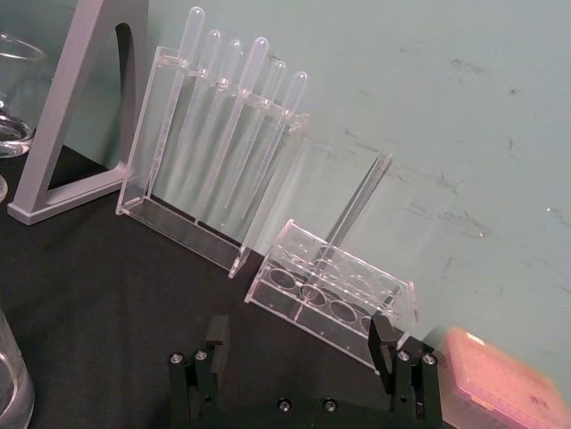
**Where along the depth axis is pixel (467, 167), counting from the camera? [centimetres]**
Roughly 35.1 cm.

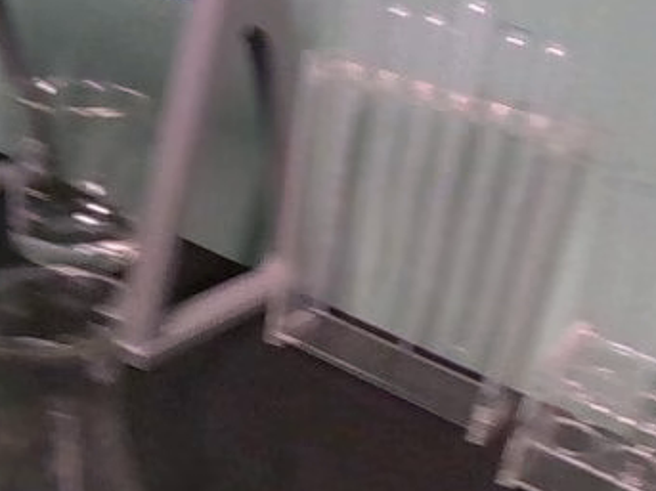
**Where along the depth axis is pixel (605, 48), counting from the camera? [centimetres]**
Roughly 39.9 cm.

